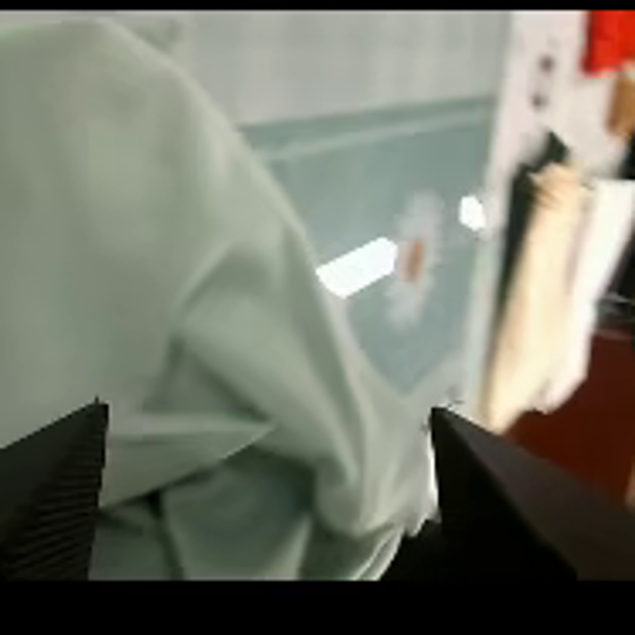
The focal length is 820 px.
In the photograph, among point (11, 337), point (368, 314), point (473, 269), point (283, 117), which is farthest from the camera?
point (473, 269)

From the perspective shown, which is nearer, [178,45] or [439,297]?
[178,45]

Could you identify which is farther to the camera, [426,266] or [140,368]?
[426,266]

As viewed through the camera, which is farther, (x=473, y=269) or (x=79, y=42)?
(x=473, y=269)

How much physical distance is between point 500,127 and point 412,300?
0.246 meters

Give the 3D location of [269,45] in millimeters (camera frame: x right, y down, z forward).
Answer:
(-24, -140, 417)

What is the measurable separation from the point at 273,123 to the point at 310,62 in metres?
0.049

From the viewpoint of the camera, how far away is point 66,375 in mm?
328

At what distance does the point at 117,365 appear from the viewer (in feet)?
1.154

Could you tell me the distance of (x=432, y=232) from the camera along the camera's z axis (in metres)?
0.722

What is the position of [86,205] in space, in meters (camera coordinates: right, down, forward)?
(-0.092, -0.045, 0.320)

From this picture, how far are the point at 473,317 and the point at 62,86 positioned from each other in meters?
0.668

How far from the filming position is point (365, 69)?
524 millimetres

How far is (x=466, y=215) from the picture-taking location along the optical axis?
2.624ft

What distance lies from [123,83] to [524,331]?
0.769 m

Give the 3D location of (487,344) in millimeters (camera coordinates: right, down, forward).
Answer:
(202, 32, 983)

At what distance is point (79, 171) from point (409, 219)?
38.4cm

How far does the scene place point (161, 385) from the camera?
36.8 cm

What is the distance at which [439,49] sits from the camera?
2.078 ft

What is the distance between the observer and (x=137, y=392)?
362 millimetres

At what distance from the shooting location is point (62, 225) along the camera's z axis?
1.017 ft

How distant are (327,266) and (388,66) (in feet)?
0.474

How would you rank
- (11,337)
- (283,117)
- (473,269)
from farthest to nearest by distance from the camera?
(473,269), (283,117), (11,337)
